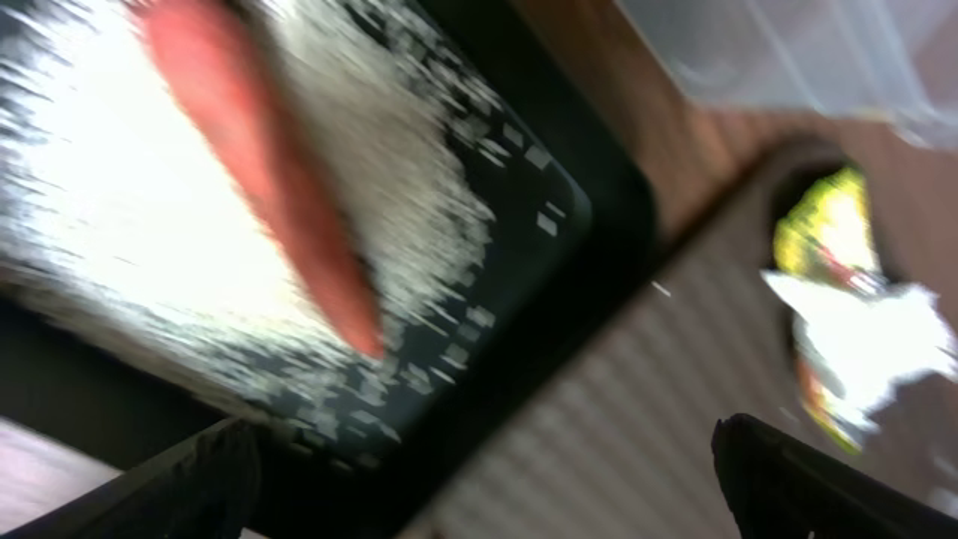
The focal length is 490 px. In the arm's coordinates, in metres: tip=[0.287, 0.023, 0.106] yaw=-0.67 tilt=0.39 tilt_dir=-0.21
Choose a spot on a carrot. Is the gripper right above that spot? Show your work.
Carrot: pixel (207, 59)
Where the gripper would land: (383, 280)
Gap right in the picture: about -0.049 m
Gap up in the picture: about 0.077 m
Picture right, in the arm's axes = (cos(yaw), sin(yaw)) = (cos(-0.67), sin(-0.67)) = (0.784, -0.621)
Picture up, in the arm's axes = (-sin(yaw), cos(yaw)) = (0.621, 0.784)
Move = gap right * picture right + gap up * picture up = -0.049 * (0.784, -0.621) + 0.077 * (0.621, 0.784) = (0.009, 0.091) m
Goal = tip + move = (0.287, 0.023) + (0.009, 0.091) = (0.296, 0.114) m
Distance to move = sqrt(0.009^2 + 0.091^2) = 0.091 m
Lined up (within 0.02 m)? 0.091 >= 0.02, so no
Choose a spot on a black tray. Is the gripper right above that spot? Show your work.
Black tray: pixel (75, 396)
Where the gripper would land: (383, 280)
Gap right in the picture: about -0.102 m
Gap up in the picture: about -0.024 m
Picture right, in the arm's axes = (cos(yaw), sin(yaw)) = (cos(-0.67), sin(-0.67)) = (0.784, -0.621)
Picture up, in the arm's axes = (-sin(yaw), cos(yaw)) = (0.621, 0.784)
Move = gap right * picture right + gap up * picture up = -0.102 * (0.784, -0.621) + (-0.024) * (0.621, 0.784) = (-0.095, 0.045) m
Goal = tip + move = (0.287, 0.023) + (-0.095, 0.045) = (0.192, 0.068) m
Distance to move = sqrt((-0.095)^2 + 0.045^2) = 0.105 m
Lined up (within 0.02 m)? 0.105 >= 0.02, so no
